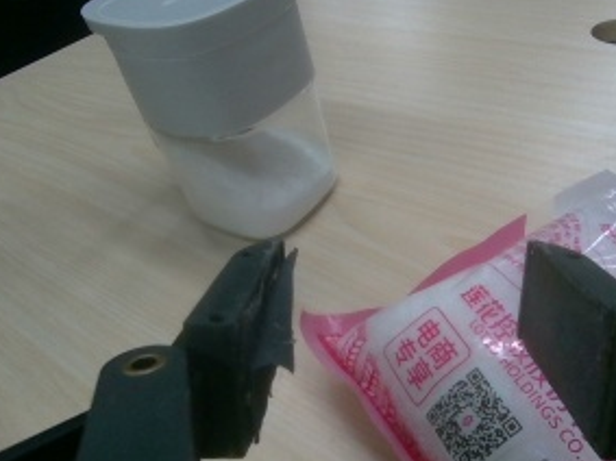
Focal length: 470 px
The range from the camera to the bag at <510, 381> is 12 cm.
The distance from the camera to the spot at pixel <144, 138> is 38 cm.
The range from the camera to the spot at pixel <151, 370> is 7 cm.
